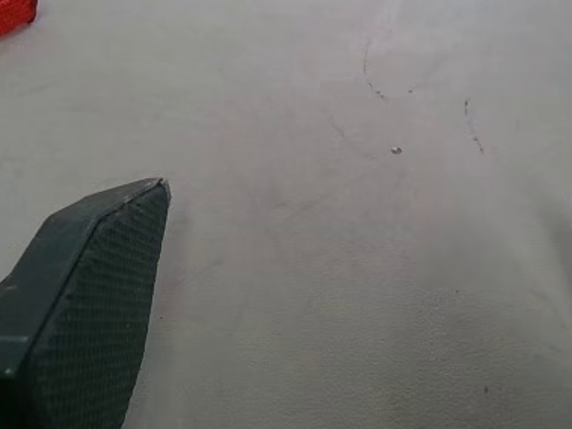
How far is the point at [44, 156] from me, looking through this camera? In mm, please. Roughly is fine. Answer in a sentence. I'd say 131 mm.
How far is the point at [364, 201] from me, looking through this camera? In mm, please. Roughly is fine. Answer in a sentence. I'd say 123 mm.
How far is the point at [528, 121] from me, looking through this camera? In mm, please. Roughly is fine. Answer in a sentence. I'd say 140 mm.
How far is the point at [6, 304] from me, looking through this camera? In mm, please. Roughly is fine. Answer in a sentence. I'd say 64 mm.
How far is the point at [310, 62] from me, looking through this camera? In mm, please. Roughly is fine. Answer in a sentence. I'd say 155 mm.
